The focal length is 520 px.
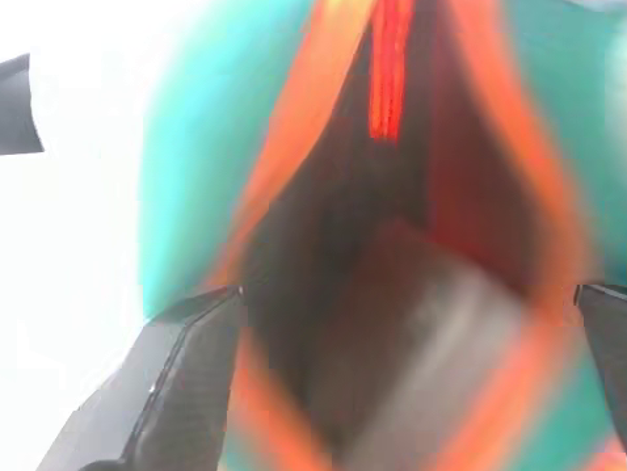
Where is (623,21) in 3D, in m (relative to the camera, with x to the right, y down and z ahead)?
(0.046, -0.032, 0.074)

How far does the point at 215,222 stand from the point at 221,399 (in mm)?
32

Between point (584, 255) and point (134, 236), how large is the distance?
82mm

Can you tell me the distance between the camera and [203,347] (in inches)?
3.12

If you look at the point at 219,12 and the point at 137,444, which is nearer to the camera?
the point at 137,444

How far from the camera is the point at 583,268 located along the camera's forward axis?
97 mm

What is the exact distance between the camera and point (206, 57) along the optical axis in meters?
0.082

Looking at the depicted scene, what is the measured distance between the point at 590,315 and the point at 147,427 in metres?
0.076

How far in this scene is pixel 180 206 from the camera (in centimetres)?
9.1

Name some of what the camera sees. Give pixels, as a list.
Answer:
- white box [424, 348]

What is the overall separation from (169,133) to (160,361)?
3.7 centimetres

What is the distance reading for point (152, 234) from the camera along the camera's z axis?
89mm

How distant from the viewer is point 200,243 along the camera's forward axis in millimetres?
97

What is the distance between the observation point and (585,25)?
3.03 inches

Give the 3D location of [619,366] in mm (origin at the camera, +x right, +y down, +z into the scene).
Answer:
(52, 22, 82)

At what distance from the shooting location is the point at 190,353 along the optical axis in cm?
7.4
